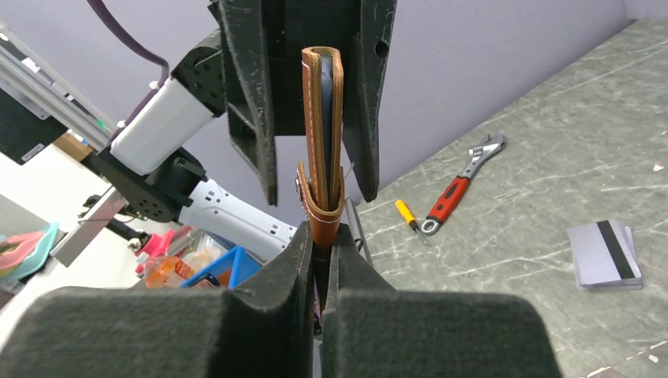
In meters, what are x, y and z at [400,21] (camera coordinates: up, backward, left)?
(0.321, -0.659, -0.117)

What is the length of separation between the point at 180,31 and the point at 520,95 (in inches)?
28.62

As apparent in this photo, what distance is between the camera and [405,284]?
1.888ft

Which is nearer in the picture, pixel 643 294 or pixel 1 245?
pixel 643 294

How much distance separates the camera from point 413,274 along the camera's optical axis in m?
0.58

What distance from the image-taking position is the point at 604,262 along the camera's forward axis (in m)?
0.40

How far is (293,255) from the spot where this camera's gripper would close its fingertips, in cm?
4.7

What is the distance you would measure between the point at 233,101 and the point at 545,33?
0.76 metres

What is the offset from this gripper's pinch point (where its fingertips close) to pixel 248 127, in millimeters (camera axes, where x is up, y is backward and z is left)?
(55, -56, 49)

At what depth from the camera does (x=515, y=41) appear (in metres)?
0.71

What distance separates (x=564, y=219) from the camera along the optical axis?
0.48 m

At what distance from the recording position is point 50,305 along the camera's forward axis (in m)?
0.03

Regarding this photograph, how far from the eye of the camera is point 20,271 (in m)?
2.32

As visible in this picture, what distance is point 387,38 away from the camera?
0.611 feet

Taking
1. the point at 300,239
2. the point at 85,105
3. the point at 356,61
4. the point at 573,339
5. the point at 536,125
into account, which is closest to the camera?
the point at 300,239

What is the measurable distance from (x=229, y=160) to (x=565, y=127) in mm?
665

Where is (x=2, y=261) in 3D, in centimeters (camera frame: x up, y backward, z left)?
(-50.1, -228.0, 227.1)

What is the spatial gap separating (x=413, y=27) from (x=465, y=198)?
1.140 ft

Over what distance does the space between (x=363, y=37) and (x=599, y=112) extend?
0.59m

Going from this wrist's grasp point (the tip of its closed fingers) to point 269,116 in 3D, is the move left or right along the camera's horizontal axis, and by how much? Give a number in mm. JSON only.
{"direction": "left", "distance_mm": 28}

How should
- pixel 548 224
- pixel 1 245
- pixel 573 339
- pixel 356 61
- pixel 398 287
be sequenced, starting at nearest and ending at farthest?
pixel 356 61, pixel 573 339, pixel 548 224, pixel 398 287, pixel 1 245

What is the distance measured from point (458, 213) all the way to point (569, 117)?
0.866 ft

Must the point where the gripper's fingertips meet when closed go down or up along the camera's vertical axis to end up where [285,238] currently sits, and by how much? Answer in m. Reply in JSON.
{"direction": "down", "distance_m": 0.058}

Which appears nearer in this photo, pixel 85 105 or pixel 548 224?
pixel 548 224

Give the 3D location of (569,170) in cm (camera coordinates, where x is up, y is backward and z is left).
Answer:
(2.7, -53.5, -36.1)

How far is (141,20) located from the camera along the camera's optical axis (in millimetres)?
624

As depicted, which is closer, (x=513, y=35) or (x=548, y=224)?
(x=548, y=224)
